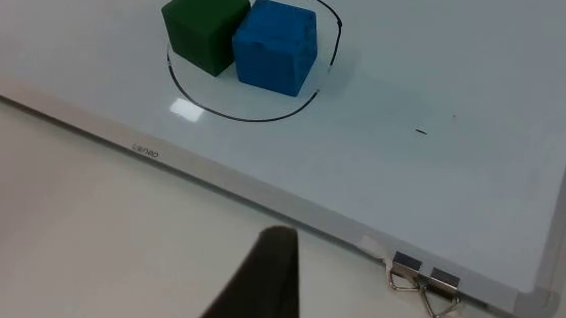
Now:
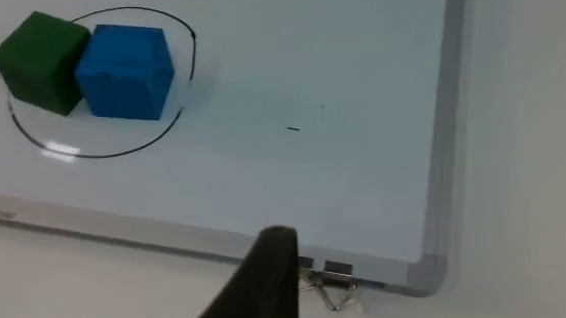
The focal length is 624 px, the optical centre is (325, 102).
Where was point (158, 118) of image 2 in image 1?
[296, 95]
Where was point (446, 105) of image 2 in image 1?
out of view
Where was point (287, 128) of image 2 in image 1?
[414, 129]
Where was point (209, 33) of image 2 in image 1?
[353, 23]
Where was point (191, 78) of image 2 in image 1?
[331, 63]
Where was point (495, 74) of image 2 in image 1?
out of view
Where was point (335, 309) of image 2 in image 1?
[435, 317]
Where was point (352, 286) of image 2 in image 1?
[456, 299]
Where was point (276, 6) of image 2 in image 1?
[424, 10]
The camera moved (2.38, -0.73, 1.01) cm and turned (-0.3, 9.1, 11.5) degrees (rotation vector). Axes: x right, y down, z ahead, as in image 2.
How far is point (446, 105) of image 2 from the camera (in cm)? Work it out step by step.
Match in image 1: out of view, so can't triangulate
Depth by eye ≈ 48.2 cm
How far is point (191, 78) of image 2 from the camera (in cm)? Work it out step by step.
Match in image 1: (331, 63)
Lens distortion: small
With the camera's turn undone = (331, 63) rotated by (0.3, -9.1, -11.5) degrees = (223, 69)
Shift in x = 223 - 191 = 32 px
Pixels from centre = 223 - 325 = -102 px
Depth = (focal length * move right - pixels from centre * move ahead) / shift = (624 * 2.38 - (-102) * 1.01) / 32 = (1485.12 - (-103.02)) / 32 = 1588.14 / 32 = 49.6 cm
